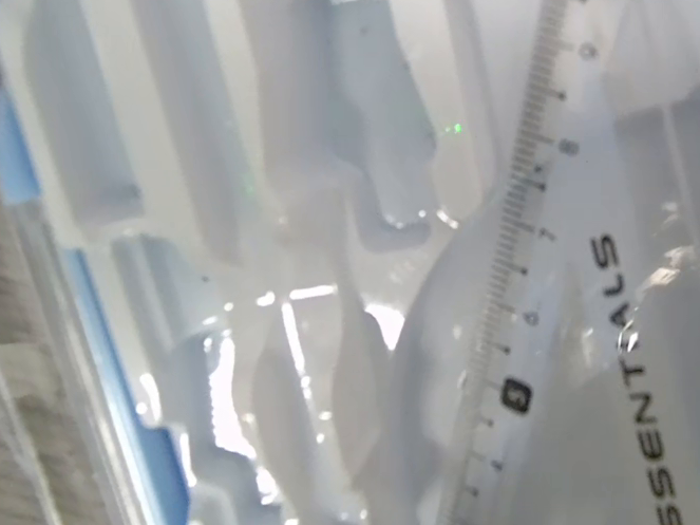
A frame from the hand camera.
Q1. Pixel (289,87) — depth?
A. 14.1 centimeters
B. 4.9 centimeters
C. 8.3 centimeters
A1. C. 8.3 centimeters

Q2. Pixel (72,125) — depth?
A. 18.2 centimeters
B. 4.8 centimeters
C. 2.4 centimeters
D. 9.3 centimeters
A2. D. 9.3 centimeters

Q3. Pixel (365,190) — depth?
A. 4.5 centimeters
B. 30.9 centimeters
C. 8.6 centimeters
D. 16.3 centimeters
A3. C. 8.6 centimeters

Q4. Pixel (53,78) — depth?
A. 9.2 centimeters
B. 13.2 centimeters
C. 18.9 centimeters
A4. A. 9.2 centimeters

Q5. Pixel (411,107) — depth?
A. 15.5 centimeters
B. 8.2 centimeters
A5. B. 8.2 centimeters

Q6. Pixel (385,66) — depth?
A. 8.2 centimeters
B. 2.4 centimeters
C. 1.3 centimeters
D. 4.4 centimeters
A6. A. 8.2 centimeters

